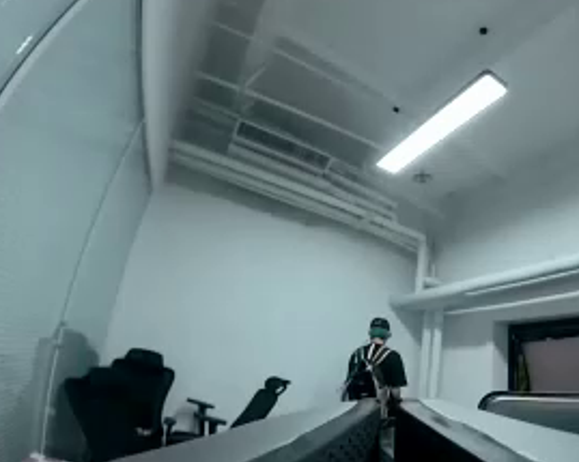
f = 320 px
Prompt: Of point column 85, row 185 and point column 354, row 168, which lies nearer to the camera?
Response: Point column 85, row 185.

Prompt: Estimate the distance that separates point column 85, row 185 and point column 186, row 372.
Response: About 1.88 m.

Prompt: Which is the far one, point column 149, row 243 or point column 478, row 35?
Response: Point column 149, row 243.

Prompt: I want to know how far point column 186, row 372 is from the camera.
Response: About 2.69 m.

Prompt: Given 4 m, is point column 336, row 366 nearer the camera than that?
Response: Yep.

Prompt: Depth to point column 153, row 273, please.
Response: About 2.84 m.

